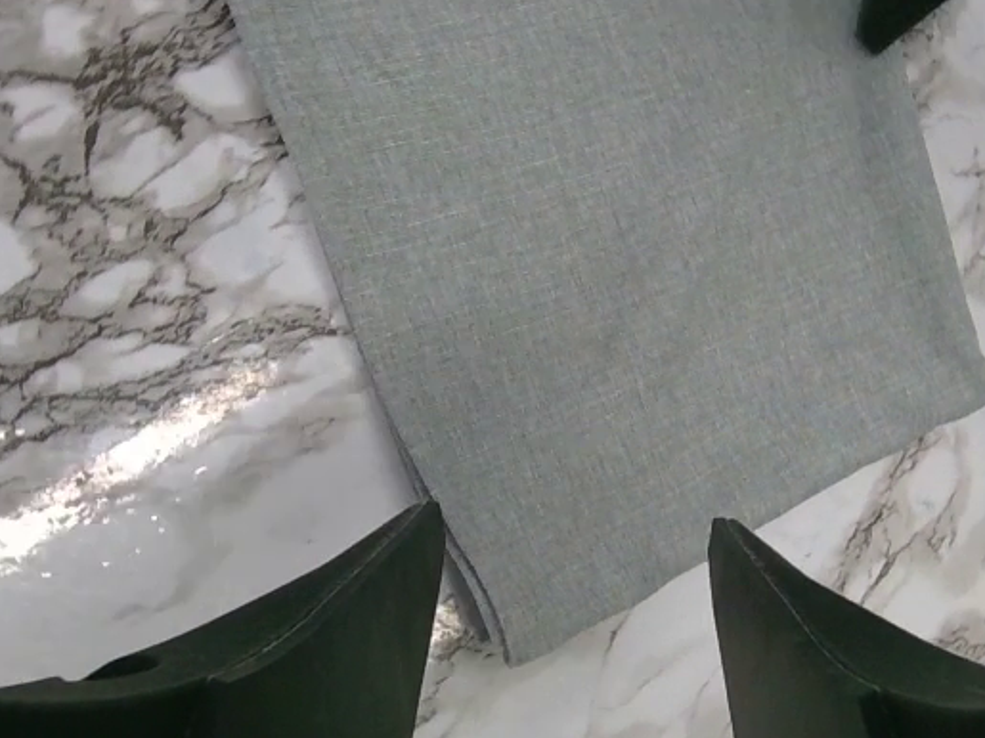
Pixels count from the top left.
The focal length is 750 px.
Looking at this frame, how far are the fingertips from the plain grey cloth napkin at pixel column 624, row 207?
Options: 17 centimeters | 9 centimeters | 63 centimeters | 32 centimeters
17 centimeters
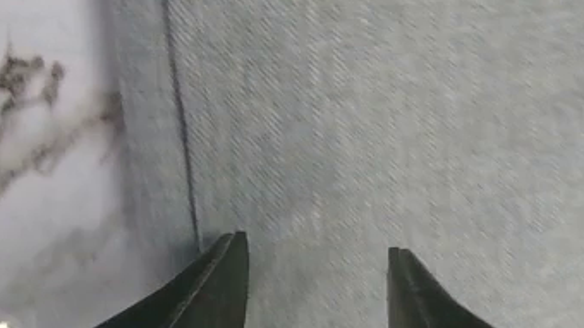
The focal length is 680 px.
Looking at this frame, how far are the fingertips from the cloth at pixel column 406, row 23?
Options: 7 centimeters | 4 centimeters | 3 centimeters | 10 centimeters
7 centimeters
